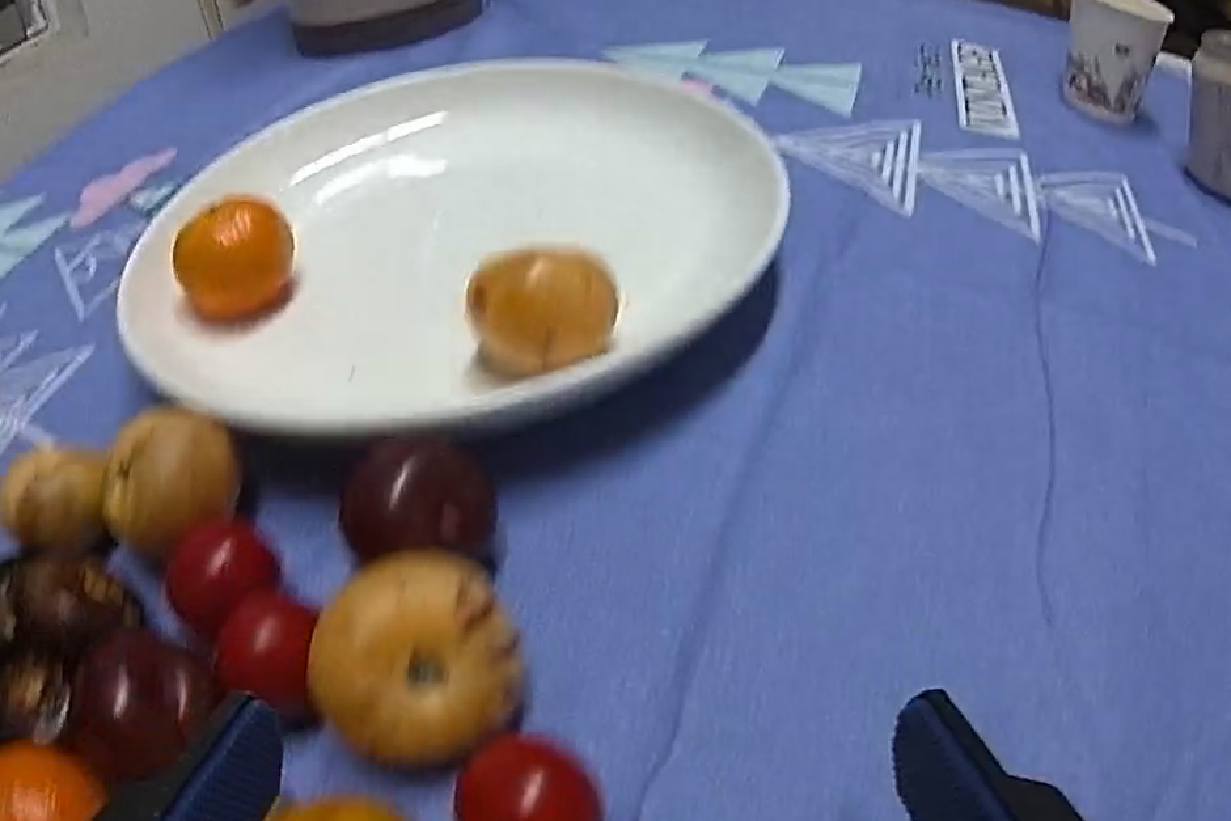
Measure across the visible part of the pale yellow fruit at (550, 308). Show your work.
Real size ≈ 4.3 cm
Edges: (471, 324), (617, 295)
Size in the image = √((617 − 471)² + (324 − 295)²) = 149 px
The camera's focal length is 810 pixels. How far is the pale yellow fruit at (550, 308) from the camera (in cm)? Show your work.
Depth = focal length × real size / size in the image = 810 × 4.3 / 149 = 23.4 cm
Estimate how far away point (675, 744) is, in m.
0.17
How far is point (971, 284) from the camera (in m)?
0.28
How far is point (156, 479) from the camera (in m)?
0.19
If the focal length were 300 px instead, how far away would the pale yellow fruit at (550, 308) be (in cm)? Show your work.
Depth = focal length × real size / size in the image = 300 × 4.3 / 149 = 8.7 cm
